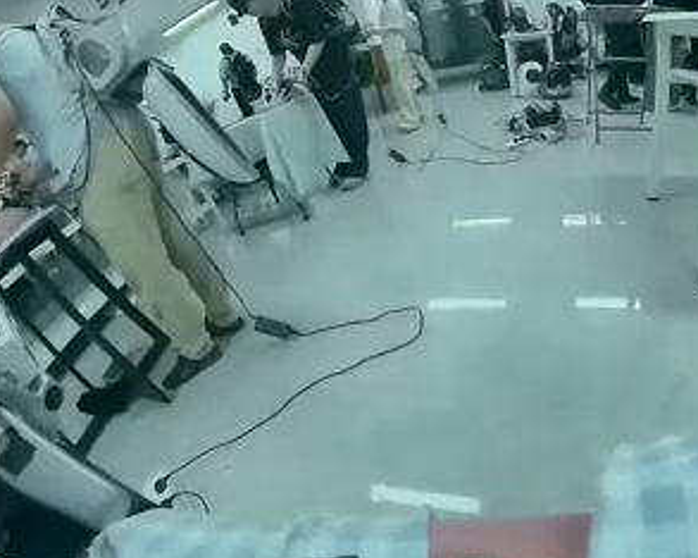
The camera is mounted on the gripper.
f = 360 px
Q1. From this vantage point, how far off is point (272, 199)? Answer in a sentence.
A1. Point (272, 199) appears at a camera distance of 263.8 cm.

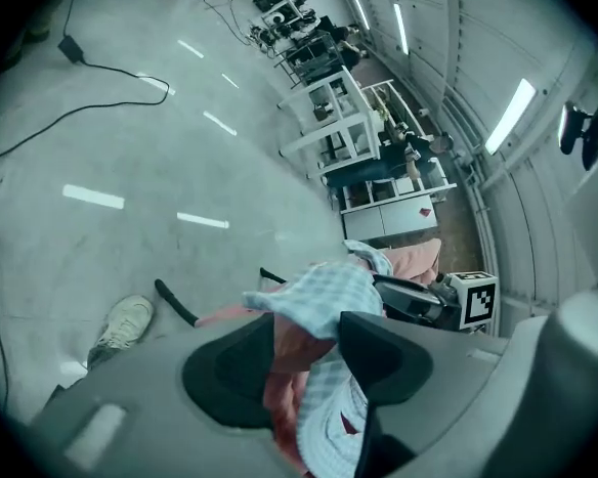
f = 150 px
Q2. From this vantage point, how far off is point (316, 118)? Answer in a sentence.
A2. Point (316, 118) appears at a camera distance of 255.4 cm.

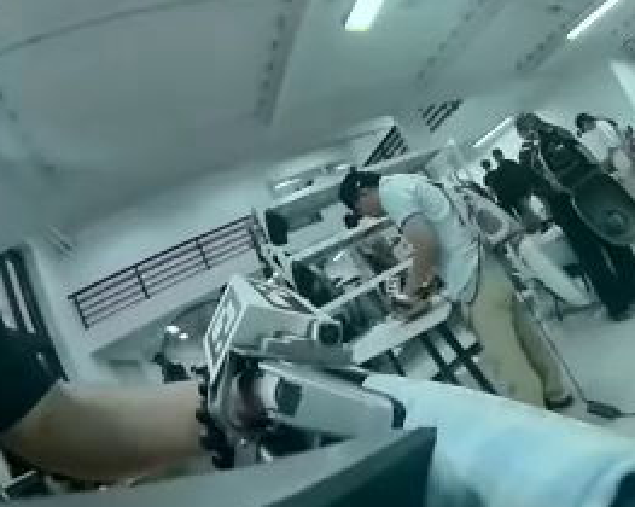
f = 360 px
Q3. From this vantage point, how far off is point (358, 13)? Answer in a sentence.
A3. Point (358, 13) appears at a camera distance of 211.7 cm.

